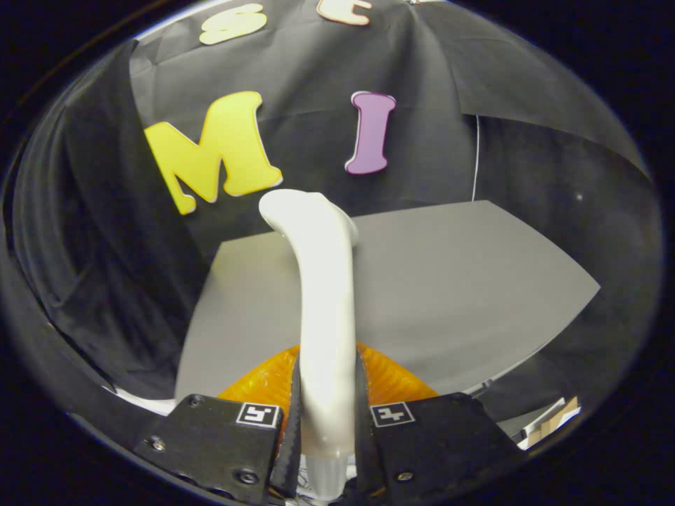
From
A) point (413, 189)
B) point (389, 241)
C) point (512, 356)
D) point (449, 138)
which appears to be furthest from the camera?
point (413, 189)

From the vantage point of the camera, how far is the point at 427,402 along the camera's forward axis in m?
0.066

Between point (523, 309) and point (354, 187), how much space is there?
63.0cm

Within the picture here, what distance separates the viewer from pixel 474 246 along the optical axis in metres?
0.276

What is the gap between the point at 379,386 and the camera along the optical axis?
90mm

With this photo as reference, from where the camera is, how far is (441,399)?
66 millimetres

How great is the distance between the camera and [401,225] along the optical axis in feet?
1.127

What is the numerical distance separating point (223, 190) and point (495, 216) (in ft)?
2.141

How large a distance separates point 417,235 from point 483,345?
20.2 cm

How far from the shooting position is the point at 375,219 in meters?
0.370

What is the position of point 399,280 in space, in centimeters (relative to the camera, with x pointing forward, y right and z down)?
(23.9, 6.6, 3.3)

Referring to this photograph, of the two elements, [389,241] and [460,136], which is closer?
[389,241]

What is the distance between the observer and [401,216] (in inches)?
14.62

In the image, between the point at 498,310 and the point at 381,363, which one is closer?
the point at 381,363

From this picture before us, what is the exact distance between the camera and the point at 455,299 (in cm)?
20.2

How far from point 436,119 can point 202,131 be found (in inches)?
26.94

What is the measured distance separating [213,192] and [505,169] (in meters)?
0.892

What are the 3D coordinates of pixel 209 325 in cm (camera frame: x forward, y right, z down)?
(21.0, -13.8, 8.9)

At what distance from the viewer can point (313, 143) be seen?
1.852ft

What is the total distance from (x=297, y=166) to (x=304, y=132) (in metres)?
0.113

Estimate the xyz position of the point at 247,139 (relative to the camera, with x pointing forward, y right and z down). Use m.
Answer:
(0.490, -0.225, -0.336)

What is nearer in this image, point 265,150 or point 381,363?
point 381,363

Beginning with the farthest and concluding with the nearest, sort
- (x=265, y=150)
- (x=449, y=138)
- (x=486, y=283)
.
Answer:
(x=449, y=138)
(x=265, y=150)
(x=486, y=283)
